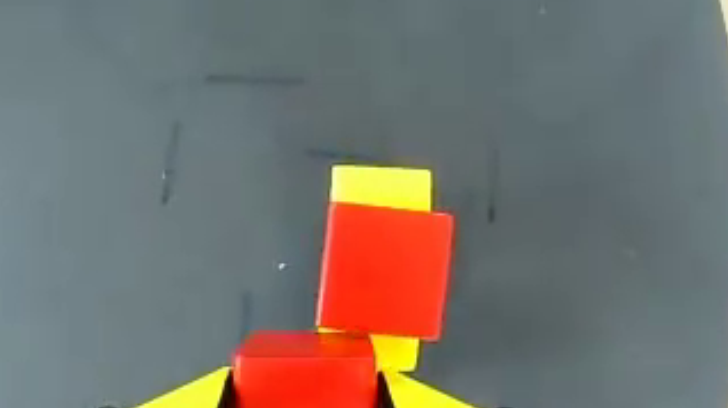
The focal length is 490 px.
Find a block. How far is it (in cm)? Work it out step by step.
Location: (388, 255)
Edges: (324, 265), (447, 278)
Size in pixels = √((447 − 324)² + (278 − 265)²) = 124 px
Physical size ≈ 2.9 cm
Depth = focal length × physical size / size in pixels = 490 × 2.9 / 124 = 11.5 cm
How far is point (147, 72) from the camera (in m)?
0.248
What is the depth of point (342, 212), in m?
0.113
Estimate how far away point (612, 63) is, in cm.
23.5
